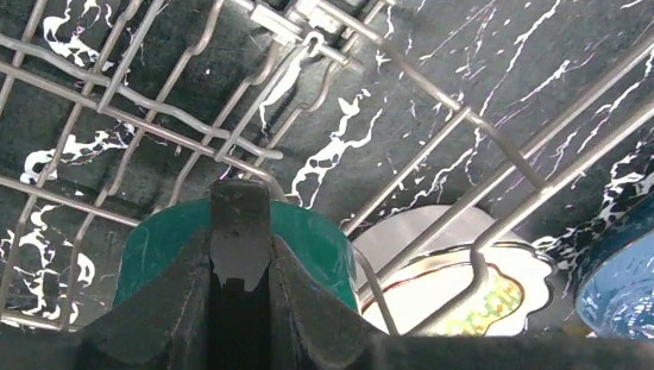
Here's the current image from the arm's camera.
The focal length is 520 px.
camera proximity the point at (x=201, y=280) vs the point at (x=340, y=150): point at (x=201, y=280)
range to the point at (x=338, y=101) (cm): 25
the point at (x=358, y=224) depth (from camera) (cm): 31
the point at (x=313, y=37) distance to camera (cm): 22
